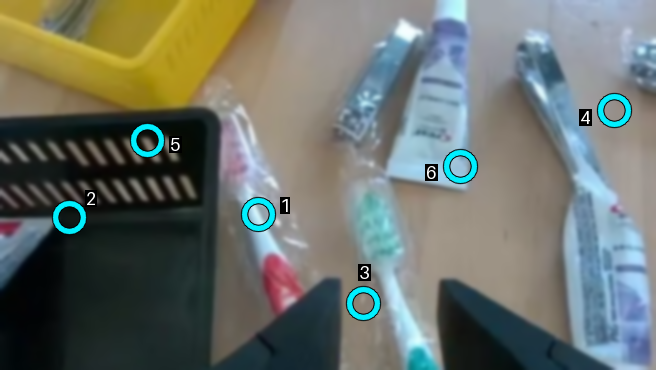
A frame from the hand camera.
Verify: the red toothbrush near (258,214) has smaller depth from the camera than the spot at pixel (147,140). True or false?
false
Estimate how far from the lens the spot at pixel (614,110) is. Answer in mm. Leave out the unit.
226
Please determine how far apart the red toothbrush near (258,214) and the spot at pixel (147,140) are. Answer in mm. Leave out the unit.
54
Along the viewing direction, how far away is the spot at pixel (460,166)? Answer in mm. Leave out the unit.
212
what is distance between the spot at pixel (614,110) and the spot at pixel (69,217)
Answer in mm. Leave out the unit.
261
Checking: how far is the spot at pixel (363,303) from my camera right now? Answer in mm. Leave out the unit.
187
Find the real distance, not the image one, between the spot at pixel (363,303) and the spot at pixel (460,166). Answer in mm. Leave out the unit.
77
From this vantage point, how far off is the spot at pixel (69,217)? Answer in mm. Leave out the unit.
206
